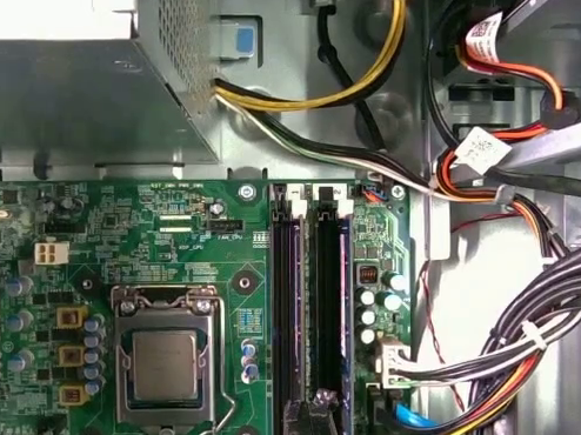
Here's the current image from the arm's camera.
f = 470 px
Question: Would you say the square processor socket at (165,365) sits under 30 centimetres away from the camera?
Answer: yes

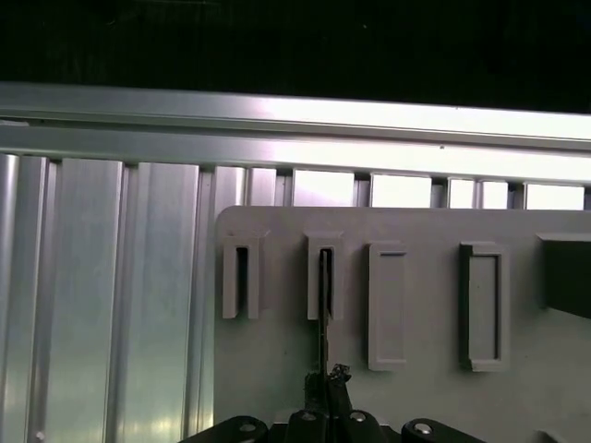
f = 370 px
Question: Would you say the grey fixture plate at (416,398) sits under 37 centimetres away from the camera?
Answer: yes

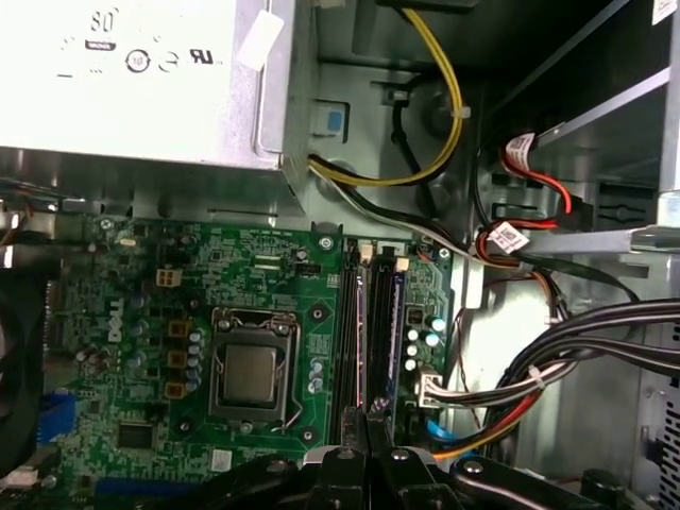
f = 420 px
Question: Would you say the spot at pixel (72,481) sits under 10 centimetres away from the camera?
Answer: no

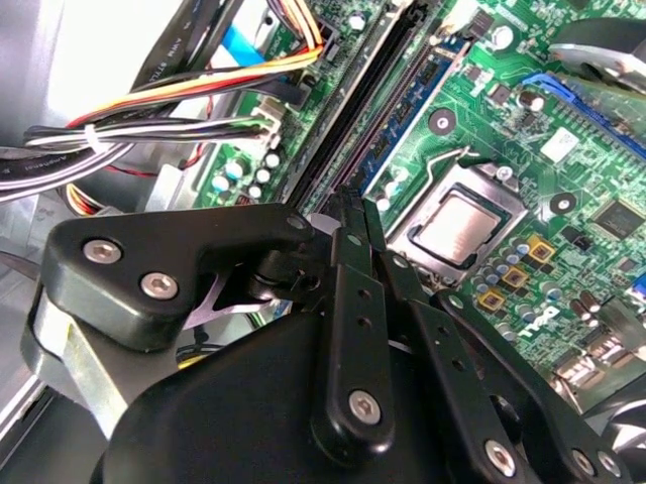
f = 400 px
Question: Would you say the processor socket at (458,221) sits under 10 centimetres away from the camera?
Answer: no

